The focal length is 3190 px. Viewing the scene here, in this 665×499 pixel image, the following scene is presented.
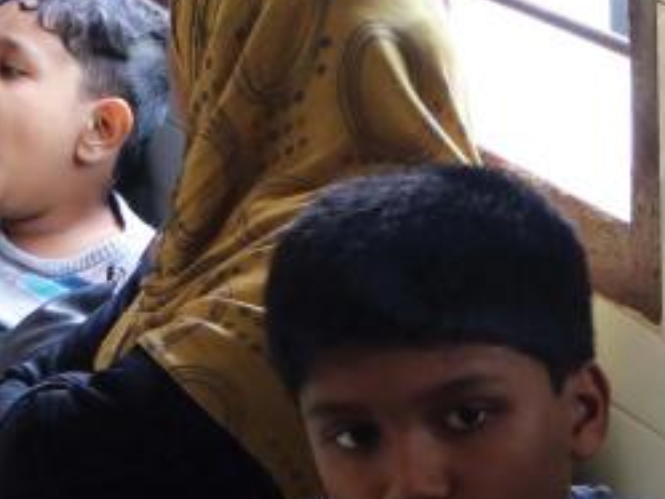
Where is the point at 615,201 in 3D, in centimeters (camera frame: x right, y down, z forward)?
(27, -5, 302)

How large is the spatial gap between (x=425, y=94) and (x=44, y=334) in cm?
53

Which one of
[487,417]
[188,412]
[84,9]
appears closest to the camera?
[487,417]

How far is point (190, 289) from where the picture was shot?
2.74m

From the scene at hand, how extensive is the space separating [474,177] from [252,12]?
55cm

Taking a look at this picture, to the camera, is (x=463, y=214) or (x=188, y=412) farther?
(x=188, y=412)

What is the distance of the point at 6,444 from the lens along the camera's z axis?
2.63m

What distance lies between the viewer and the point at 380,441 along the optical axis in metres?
2.13

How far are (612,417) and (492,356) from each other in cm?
71

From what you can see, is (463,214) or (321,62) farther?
(321,62)

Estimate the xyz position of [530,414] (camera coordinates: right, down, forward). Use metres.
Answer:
(0.13, 0.11, 2.14)

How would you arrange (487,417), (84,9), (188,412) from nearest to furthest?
(487,417) < (188,412) < (84,9)

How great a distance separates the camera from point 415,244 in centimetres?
214

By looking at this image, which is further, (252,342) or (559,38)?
(559,38)

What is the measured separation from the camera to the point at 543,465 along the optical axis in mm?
2142

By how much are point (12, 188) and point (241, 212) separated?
0.49m

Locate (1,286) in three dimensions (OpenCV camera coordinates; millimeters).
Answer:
(-335, 38, 3218)

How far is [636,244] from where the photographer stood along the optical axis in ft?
9.04

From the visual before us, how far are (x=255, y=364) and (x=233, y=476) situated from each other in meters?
0.09

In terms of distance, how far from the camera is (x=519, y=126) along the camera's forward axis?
128 inches

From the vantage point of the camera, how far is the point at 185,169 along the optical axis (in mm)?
2795

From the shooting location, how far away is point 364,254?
2.15m

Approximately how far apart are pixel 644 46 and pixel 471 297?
23.8 inches
